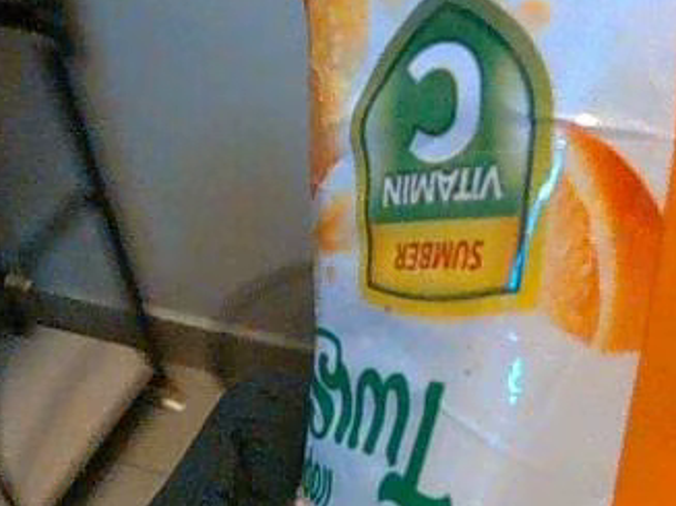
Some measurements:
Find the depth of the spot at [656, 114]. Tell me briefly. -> Along the camera's viewing axis, the spot at [656, 114] is 0.057 metres out.
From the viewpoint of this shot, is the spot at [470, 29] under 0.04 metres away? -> no
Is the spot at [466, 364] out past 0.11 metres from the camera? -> no
